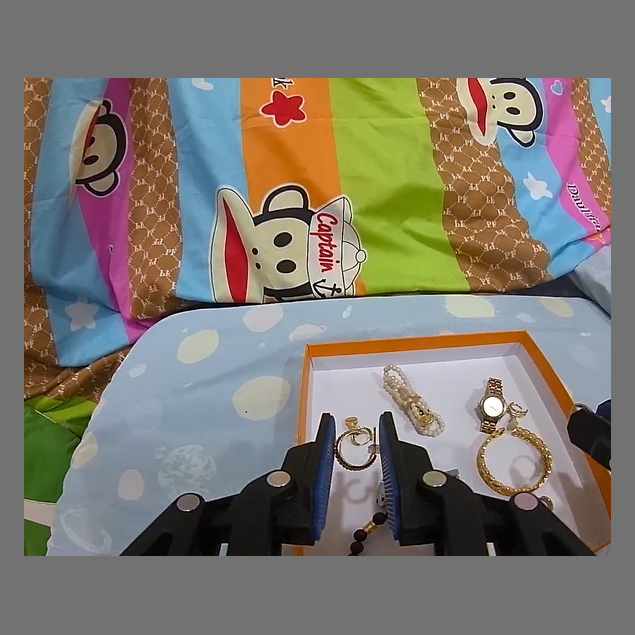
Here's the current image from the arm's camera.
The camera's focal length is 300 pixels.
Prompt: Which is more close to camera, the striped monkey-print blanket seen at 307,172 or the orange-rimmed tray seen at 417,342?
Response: the orange-rimmed tray

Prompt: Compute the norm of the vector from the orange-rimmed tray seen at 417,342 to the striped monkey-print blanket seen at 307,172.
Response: 11.1 inches

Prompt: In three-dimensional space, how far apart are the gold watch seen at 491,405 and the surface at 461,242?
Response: 10.5 inches

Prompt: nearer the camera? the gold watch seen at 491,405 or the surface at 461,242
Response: the gold watch seen at 491,405

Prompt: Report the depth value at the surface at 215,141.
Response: 13.7 inches

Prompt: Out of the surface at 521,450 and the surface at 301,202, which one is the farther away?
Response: the surface at 301,202

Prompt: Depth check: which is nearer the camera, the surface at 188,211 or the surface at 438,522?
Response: the surface at 438,522

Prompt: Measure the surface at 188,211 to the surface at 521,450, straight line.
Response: 19.0 inches

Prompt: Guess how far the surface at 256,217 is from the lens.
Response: 14.7 inches

